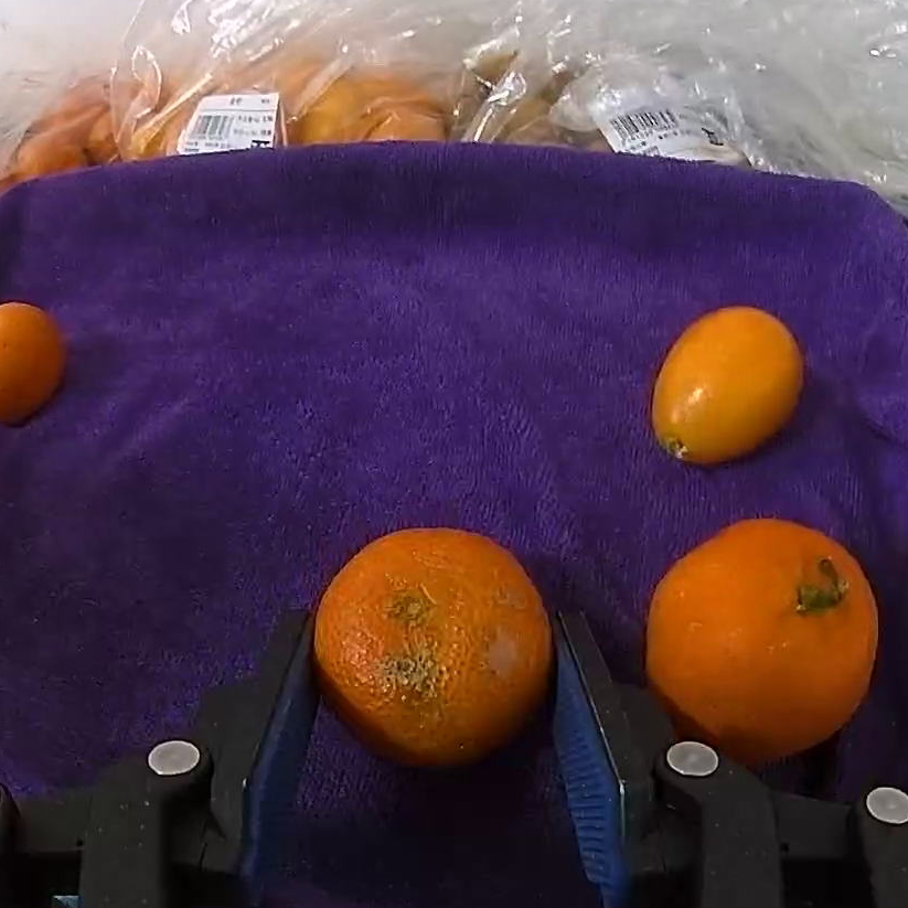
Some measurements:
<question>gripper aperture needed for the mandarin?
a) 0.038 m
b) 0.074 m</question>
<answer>a</answer>
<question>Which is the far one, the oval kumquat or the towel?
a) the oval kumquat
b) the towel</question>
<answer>b</answer>
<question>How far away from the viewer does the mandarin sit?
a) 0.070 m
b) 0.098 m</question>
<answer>b</answer>
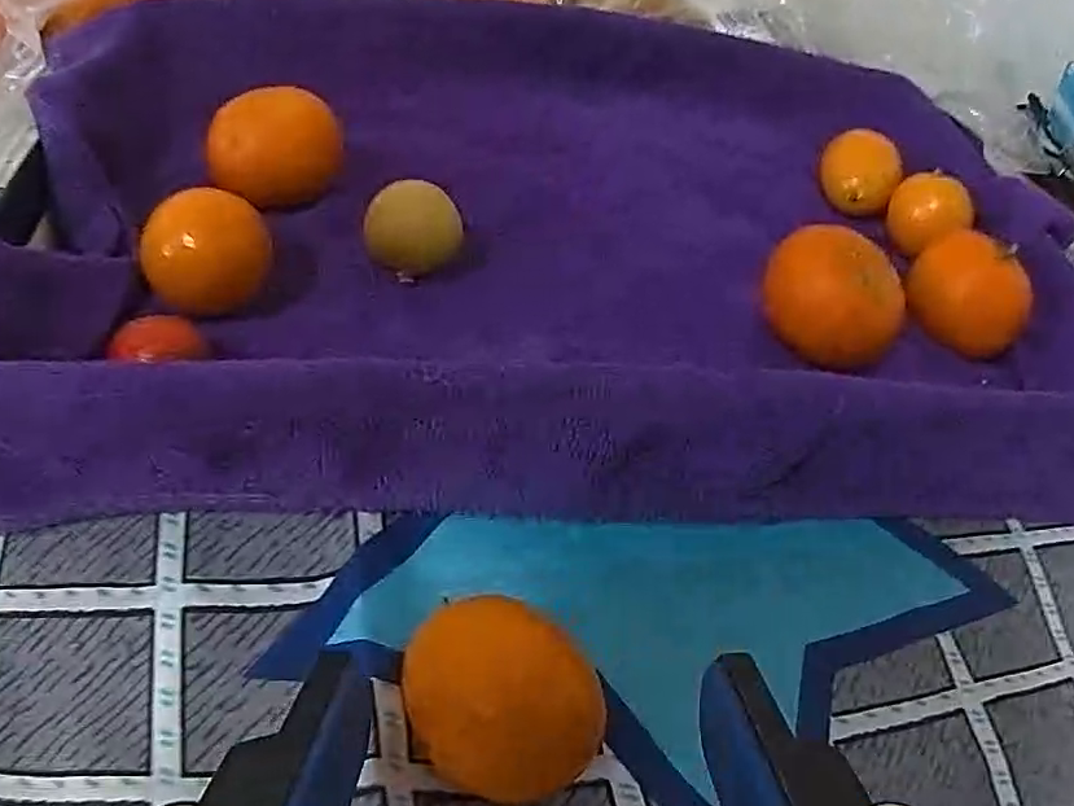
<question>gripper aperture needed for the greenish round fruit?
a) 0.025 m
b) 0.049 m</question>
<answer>a</answer>
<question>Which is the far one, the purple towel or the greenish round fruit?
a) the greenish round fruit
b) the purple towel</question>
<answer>a</answer>
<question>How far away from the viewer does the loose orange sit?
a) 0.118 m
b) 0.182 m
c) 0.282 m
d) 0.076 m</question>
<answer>a</answer>
